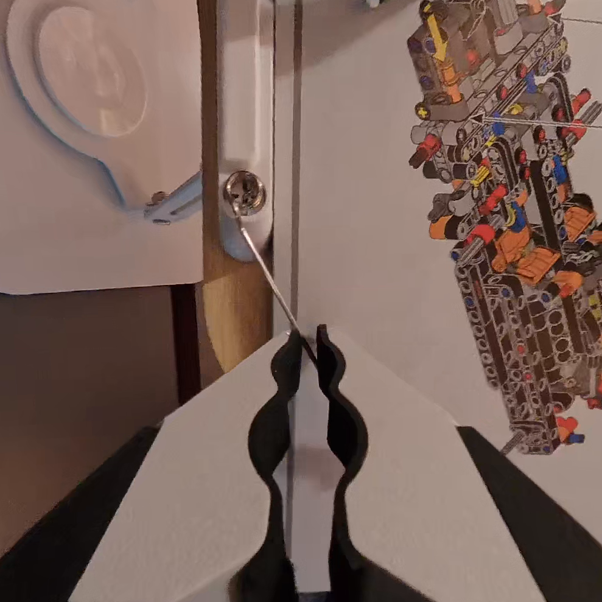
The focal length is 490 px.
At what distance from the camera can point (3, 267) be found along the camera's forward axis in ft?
0.833

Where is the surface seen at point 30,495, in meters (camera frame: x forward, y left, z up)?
(0.255, 0.147, -0.108)

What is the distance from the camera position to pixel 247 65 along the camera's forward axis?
14.4 centimetres

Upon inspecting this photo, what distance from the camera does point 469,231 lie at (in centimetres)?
16.1

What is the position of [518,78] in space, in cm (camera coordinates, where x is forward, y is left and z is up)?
(16.2, -6.7, 6.5)

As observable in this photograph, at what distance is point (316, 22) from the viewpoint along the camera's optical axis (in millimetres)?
156

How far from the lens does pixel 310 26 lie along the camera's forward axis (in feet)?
0.511

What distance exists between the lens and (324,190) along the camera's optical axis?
15.6 cm

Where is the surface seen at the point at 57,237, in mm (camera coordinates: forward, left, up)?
(276, 131, 31)

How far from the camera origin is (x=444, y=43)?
0.525 feet

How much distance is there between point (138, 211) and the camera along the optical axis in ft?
1.035

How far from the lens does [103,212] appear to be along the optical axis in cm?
29.8
